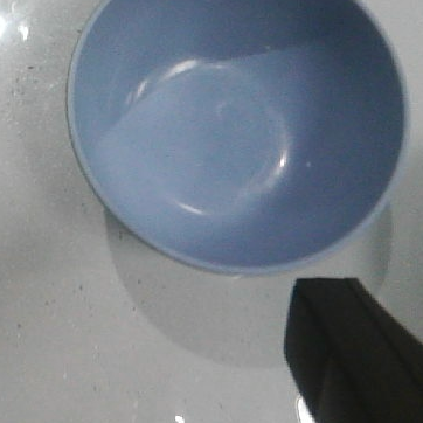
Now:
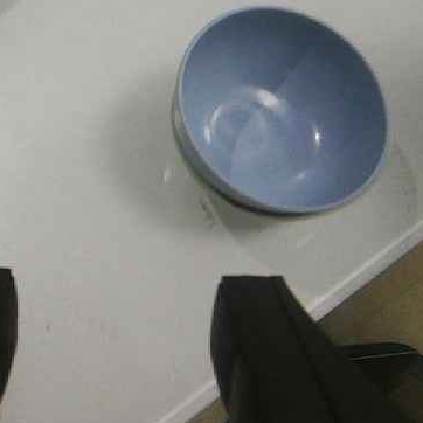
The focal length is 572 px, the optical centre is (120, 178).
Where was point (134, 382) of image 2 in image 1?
out of view
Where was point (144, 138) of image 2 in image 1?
[416, 207]
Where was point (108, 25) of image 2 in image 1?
[418, 17]
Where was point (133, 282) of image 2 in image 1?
hidden
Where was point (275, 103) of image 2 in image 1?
out of view
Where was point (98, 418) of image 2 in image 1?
out of view
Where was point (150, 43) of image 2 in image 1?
out of view
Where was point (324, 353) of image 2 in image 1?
on the gripper
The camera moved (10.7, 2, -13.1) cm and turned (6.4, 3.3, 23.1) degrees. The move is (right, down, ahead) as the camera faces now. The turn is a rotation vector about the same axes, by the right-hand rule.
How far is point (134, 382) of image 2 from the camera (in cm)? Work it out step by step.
In image 1: out of view, so can't triangulate
Depth by eye ≈ 35.6 cm
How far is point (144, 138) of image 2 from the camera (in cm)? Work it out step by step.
In image 1: (416, 207)
Lens distortion: small
Without the rotation = (416, 207) rotated by (-6.4, -3.3, -23.1) degrees = (377, 159)
Shift in x = 377 − 144 = 233 px
Pixels from centre = 377 − 120 = 257 px
Depth = (focal length × move right − pixels from centre × move ahead) ÷ shift = (572 × 10.7 − 257 × (-13.1)) ÷ 233 = (6120.4 − (-3366.7)) ÷ 233 = 9487.1 ÷ 233 = 40.7 cm
